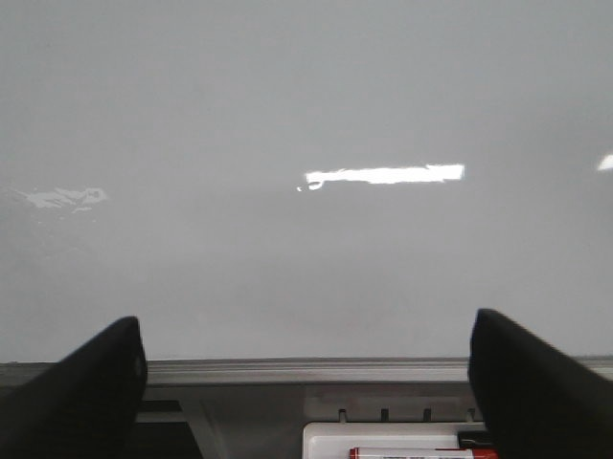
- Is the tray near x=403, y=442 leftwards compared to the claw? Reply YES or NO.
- NO
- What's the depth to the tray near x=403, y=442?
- 453 mm
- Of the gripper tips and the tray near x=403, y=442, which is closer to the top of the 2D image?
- The gripper tips
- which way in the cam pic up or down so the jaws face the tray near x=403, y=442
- Down
